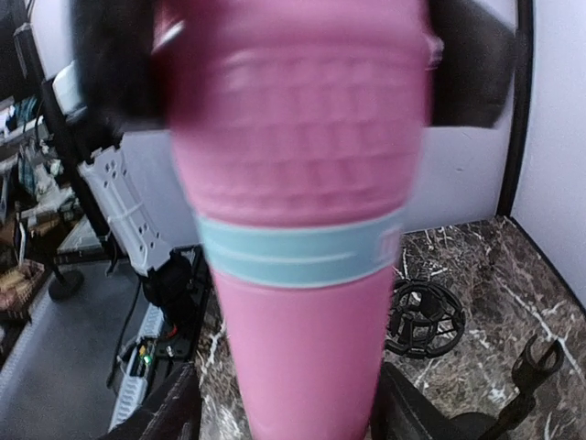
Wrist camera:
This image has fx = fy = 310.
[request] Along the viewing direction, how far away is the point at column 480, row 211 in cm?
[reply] 69.1 cm.
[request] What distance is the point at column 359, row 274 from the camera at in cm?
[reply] 5.0 cm.
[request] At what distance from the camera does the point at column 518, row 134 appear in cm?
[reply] 54.9 cm.
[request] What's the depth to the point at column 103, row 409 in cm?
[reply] 39.9 cm.
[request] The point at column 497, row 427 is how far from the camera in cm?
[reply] 22.0 cm.
